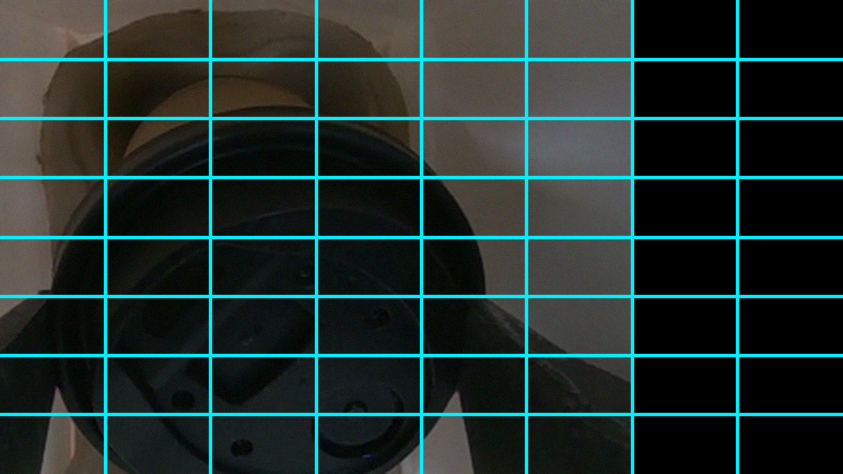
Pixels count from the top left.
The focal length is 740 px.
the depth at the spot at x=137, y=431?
approximately 136 millimeters

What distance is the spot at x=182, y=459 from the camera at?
approximately 141 millimeters

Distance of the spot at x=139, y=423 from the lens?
approximately 135 millimeters

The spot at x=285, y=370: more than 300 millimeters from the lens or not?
no

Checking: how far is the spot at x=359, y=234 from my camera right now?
approximately 129 millimeters

